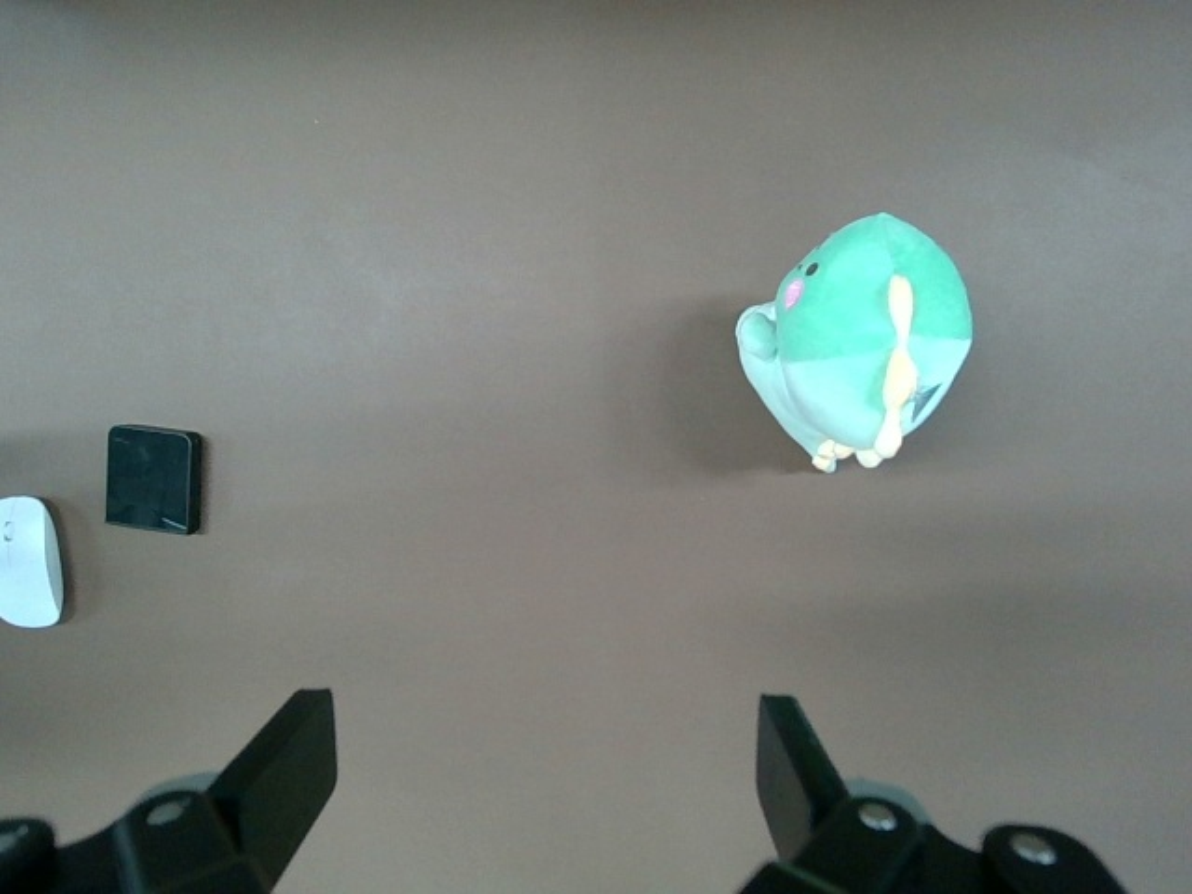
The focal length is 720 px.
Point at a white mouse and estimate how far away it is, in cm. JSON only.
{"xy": [30, 563], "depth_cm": 59.7}
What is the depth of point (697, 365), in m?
0.55
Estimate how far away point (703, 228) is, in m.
0.54
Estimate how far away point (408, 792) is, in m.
0.61
